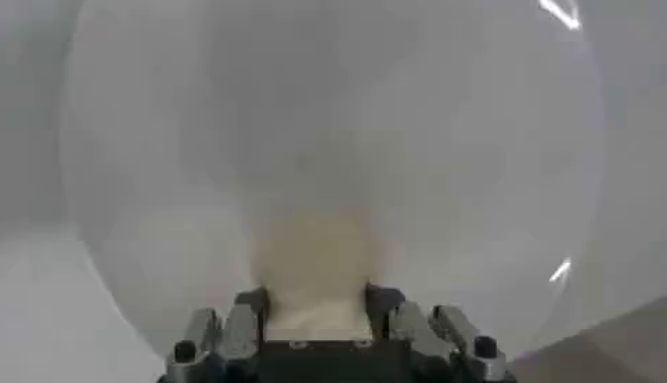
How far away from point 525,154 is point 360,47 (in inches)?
5.16

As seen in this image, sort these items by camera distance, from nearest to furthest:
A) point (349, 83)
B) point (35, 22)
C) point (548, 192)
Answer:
point (35, 22), point (349, 83), point (548, 192)

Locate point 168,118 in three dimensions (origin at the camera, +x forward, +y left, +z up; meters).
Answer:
(0.227, 0.086, 0.038)

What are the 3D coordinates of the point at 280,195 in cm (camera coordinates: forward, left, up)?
(25.4, 3.1, -0.2)

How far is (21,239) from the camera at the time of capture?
0.688ft

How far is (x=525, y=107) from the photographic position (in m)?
0.301

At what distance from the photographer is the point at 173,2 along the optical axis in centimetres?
22.1

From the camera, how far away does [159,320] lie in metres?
0.231

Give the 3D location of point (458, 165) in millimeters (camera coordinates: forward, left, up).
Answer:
(287, -77, 16)

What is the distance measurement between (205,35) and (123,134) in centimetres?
6.6

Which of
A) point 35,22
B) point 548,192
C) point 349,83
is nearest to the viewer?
point 35,22

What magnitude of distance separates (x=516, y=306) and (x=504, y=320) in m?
0.013

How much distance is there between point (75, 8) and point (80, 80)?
3.5 cm

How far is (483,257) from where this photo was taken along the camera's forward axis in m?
0.298

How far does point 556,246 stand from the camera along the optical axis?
1.032 feet

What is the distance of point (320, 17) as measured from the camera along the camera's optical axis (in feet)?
0.823

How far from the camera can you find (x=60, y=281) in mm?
217

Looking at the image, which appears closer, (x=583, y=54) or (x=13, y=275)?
(x=13, y=275)

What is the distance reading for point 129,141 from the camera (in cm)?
22.0

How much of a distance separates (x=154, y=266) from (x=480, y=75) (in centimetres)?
22.4

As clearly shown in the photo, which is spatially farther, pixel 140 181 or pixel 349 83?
pixel 349 83

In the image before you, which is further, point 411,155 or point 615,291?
point 615,291

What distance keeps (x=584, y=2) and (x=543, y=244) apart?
0.549 ft
